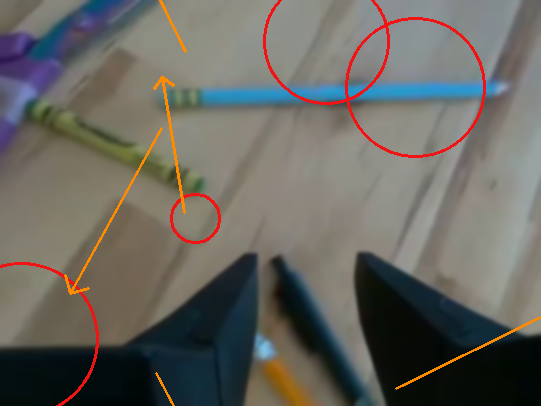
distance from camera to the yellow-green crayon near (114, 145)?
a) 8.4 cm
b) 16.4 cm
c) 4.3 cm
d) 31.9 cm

b) 16.4 cm

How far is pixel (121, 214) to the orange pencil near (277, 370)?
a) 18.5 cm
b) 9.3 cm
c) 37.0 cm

b) 9.3 cm

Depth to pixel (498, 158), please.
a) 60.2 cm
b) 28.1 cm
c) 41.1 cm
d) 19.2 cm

d) 19.2 cm

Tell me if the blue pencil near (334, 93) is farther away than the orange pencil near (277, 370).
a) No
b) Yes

b) Yes

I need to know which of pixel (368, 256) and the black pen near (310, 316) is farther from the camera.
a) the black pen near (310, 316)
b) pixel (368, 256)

a) the black pen near (310, 316)

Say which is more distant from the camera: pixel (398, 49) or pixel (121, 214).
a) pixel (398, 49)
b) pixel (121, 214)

a) pixel (398, 49)

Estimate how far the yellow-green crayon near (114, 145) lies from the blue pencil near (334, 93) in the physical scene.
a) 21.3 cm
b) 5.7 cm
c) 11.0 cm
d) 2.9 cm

c) 11.0 cm

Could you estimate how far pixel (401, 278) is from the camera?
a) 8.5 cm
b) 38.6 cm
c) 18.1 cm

a) 8.5 cm

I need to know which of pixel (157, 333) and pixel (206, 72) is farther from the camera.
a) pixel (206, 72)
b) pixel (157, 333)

a) pixel (206, 72)

